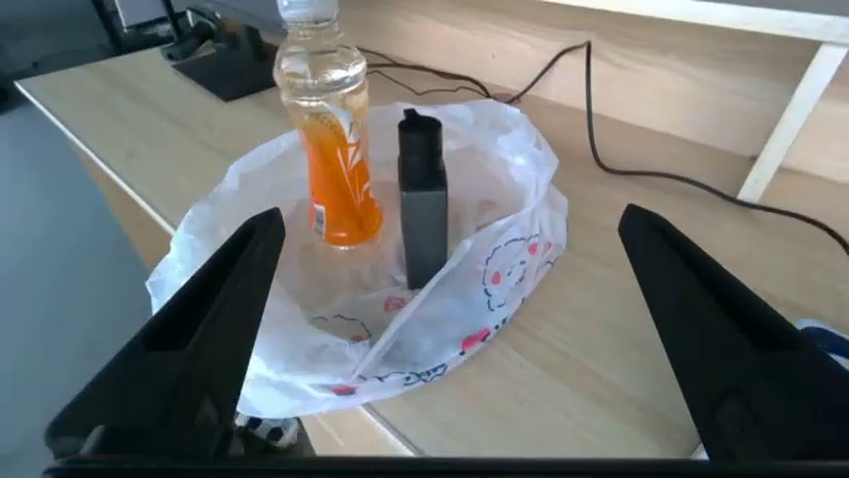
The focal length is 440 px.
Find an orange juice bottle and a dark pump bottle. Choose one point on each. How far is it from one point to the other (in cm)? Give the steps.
Orange juice bottle: pixel (329, 140), depth ≈ 31.0 cm
Dark pump bottle: pixel (423, 199), depth ≈ 29.5 cm
Offset in the image plane ≈ 8.0 cm
Depth offset = 31.0 - 29.5 = 1.5 cm
Total distance = √(offset in the image plane² + depth offset²) = √(8.0² + 1.5²) = 8.1 cm
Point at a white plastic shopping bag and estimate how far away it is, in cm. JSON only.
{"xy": [451, 312], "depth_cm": 30.4}
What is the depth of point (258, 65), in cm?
74.1
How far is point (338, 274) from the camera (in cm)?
35.3
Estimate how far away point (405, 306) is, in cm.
30.0
